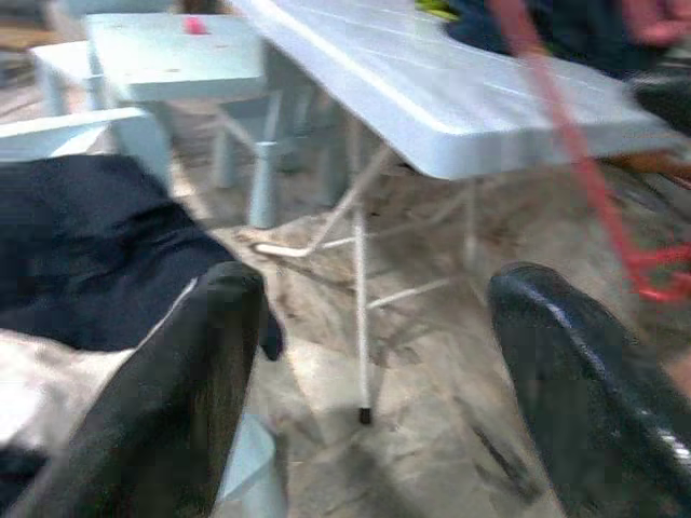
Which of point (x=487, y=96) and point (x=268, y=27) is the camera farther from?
point (x=268, y=27)
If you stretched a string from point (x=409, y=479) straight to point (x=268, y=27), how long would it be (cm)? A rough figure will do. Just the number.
85
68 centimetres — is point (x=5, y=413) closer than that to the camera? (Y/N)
Y.
